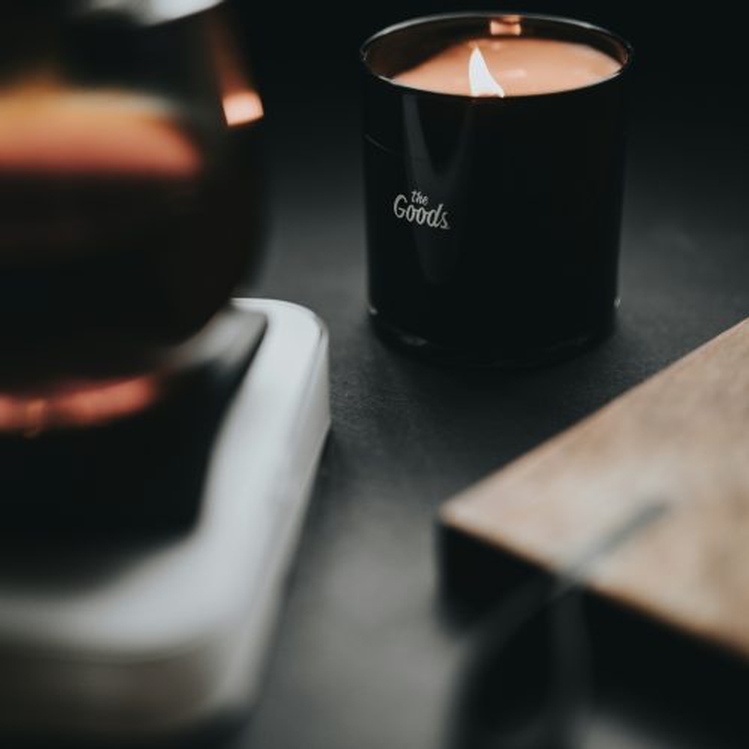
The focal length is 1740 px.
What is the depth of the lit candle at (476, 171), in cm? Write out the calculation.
Edges: (494, 13), (494, 364)
Actual size ≈ 10.6 cm
Size in pixels = 364 - 13 = 351 px
Depth = focal length * actual size / size in pixels = 1740 * 10.6 / 351 = 52.5 cm
